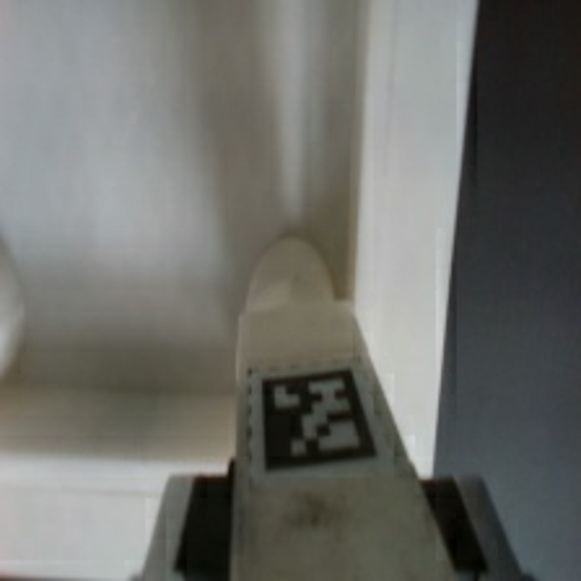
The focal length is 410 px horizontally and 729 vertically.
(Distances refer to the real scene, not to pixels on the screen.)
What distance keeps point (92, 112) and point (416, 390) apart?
11.8cm

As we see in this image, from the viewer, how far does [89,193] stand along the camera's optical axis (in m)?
0.143

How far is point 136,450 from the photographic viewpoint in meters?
0.138

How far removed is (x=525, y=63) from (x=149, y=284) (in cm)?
13.6

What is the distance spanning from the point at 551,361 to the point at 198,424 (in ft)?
0.434

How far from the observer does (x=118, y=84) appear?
136 mm

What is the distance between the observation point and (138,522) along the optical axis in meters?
0.138

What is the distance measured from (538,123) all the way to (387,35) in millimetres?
67

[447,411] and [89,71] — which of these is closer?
[89,71]

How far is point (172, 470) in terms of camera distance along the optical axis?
13.4 centimetres

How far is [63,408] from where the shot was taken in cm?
15.0

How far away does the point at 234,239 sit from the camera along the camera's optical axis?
0.145 meters

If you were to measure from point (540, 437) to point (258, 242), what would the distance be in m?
0.119

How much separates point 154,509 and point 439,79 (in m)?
0.116

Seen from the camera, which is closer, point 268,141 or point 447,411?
point 268,141

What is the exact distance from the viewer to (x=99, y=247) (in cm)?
14.7

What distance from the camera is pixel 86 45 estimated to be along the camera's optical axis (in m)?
0.134

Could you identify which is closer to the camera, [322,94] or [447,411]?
[322,94]

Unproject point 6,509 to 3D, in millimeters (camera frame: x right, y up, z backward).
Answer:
(-98, -43, -138)

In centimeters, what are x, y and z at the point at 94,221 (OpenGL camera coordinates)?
(-7.1, 1.3, -14.5)

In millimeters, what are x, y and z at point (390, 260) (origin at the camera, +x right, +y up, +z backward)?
(28, 4, -118)
